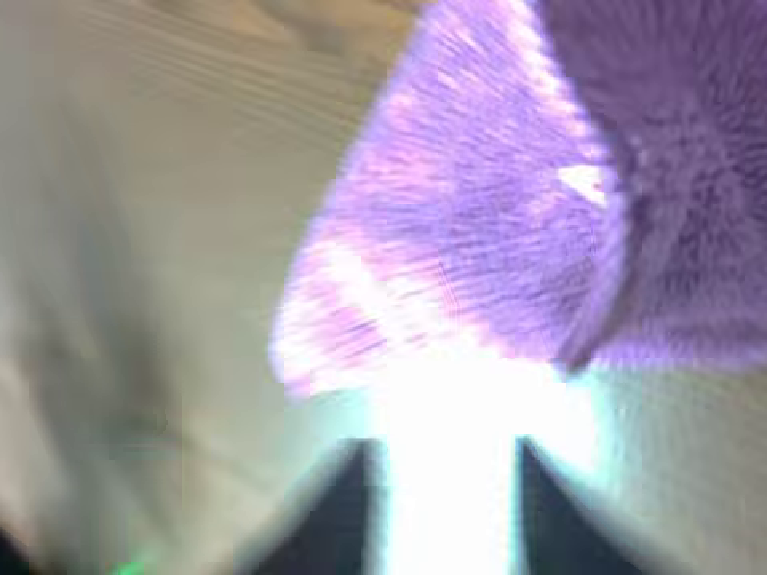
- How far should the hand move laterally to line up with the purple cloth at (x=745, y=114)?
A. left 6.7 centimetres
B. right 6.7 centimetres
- B
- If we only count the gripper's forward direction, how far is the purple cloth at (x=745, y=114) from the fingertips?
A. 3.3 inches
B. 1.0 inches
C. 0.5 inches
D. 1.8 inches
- D
